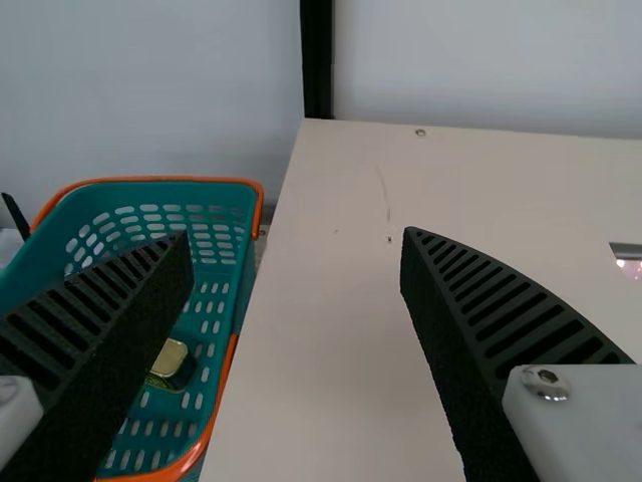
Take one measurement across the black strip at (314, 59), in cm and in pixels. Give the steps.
Real size ≈ 3.9 cm
Edge pixels: (302, 59), (332, 59)
Size in pixels = 332 - 302 = 30 px
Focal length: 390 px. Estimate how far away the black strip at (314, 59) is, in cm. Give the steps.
Depth = focal length · real size / size in pixels = 390 · 3.9 / 30 = 50.7 cm
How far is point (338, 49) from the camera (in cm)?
52.6
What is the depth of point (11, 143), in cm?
68.2
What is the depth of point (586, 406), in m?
0.062
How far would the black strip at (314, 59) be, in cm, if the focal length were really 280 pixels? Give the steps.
Depth = focal length · real size / size in pixels = 280 · 3.9 / 30 = 36.4 cm
